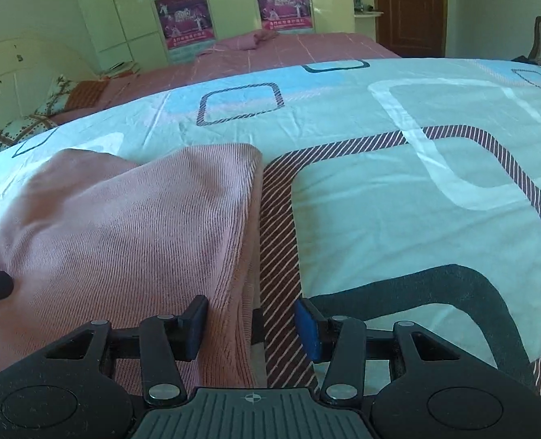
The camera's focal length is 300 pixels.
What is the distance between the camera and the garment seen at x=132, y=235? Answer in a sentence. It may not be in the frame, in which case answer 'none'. From the lens, the garment seen at x=132, y=235 is about 153 mm away.
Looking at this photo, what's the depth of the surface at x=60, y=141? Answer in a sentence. The estimated depth of the surface at x=60, y=141 from the camera is 397 mm.
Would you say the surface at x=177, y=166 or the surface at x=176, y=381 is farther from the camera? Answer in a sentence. When the surface at x=177, y=166 and the surface at x=176, y=381 are compared by camera distance, the farther is the surface at x=177, y=166.
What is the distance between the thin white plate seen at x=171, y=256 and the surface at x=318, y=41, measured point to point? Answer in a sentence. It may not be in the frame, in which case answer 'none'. none
